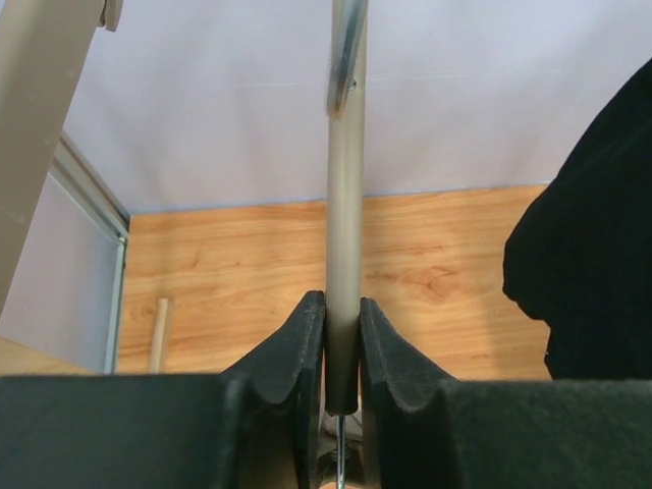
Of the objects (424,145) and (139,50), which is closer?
(139,50)

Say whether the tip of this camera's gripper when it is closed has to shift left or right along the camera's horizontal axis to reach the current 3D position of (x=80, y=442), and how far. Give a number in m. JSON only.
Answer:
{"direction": "left", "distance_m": 0.024}

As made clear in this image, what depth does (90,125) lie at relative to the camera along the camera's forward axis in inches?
19.61

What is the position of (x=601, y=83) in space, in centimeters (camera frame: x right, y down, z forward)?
(32.8, -19.2, 50.5)

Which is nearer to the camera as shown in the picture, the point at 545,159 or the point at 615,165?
the point at 615,165

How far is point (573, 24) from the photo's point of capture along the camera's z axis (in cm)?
42.9

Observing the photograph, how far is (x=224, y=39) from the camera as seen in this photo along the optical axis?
41.3 centimetres

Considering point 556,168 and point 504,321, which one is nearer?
point 504,321

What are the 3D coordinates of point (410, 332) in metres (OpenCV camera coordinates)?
(0.114, 0.119, 0.588)

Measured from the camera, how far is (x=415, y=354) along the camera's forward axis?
0.303 ft

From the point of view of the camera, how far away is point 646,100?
23.9 cm

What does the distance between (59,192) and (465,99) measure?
1.622 feet

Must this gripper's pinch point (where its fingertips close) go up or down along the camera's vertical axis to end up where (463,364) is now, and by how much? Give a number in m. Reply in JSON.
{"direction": "down", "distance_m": 0.138}

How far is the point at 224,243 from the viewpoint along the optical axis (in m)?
0.643

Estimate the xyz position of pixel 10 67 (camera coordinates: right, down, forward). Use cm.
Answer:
(-8.8, -4.9, 12.6)

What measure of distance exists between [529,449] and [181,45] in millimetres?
459

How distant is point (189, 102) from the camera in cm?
48.0

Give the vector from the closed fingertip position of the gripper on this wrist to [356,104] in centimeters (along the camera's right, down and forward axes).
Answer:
(0.2, -5.8, -3.0)

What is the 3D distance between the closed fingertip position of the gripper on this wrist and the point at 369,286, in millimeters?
472

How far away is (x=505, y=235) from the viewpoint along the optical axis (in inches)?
25.82

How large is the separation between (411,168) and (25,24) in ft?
1.766

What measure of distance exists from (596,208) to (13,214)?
29.5cm

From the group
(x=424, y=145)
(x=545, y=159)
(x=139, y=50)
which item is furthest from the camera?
(x=545, y=159)

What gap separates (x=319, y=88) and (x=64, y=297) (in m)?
0.380

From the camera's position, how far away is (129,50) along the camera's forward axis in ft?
1.366

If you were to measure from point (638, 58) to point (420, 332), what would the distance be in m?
0.413

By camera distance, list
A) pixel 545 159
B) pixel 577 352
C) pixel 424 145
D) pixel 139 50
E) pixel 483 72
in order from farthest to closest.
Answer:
pixel 545 159 → pixel 424 145 → pixel 483 72 → pixel 139 50 → pixel 577 352
